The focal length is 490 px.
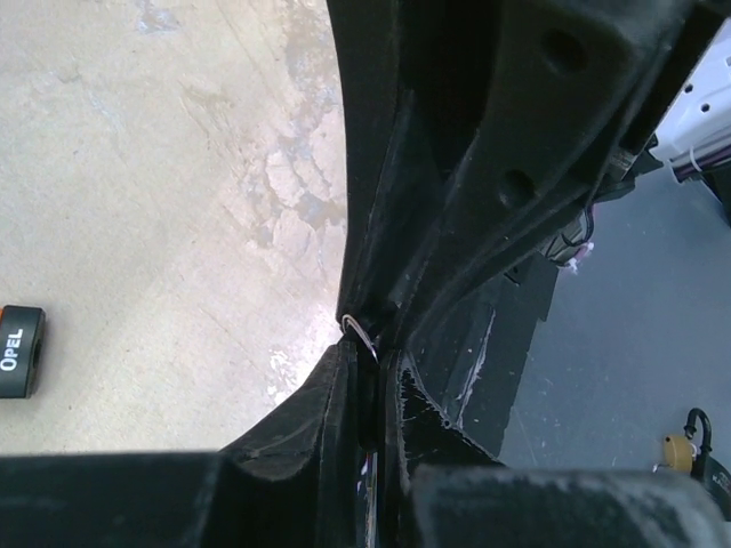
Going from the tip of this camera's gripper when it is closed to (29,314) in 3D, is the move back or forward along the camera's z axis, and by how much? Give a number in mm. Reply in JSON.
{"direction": "forward", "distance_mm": 110}

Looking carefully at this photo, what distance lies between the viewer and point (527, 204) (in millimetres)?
95

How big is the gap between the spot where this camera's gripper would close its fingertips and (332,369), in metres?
0.03

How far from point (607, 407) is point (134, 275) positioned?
44.7 centimetres

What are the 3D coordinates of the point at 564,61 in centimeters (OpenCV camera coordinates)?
(3.0, -3.2, 7.1)

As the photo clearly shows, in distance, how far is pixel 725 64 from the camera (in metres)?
0.55

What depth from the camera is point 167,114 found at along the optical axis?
0.34m

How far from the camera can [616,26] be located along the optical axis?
0.06 m

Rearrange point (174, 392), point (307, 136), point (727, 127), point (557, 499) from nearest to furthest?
point (557, 499) < point (174, 392) < point (307, 136) < point (727, 127)

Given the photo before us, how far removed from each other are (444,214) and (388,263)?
0.02m

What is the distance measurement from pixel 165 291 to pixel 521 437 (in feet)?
1.02

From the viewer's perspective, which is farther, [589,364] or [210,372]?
[589,364]

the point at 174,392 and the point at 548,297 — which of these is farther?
the point at 548,297

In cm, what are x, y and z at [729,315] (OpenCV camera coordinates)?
(52.8, 6.0, 66.9)

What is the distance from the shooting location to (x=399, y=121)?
0.10 meters

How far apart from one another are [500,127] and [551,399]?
0.42 m

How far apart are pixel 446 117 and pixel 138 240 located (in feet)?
0.86

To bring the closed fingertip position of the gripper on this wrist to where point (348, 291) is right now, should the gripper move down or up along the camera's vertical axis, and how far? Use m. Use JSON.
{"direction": "up", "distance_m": 0.021}

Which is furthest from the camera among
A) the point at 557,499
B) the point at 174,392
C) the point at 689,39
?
the point at 174,392

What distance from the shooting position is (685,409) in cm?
55.6

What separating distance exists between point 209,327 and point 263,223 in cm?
8.3

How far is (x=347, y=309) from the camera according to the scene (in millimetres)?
137

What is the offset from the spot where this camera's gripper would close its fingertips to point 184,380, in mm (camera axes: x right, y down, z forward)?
(-113, 40, 158)

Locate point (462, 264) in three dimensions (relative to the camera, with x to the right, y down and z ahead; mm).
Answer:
(22, -2, 112)

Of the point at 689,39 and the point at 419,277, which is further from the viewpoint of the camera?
the point at 419,277

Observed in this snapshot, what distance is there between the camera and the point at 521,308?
453mm

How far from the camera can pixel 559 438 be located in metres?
0.44
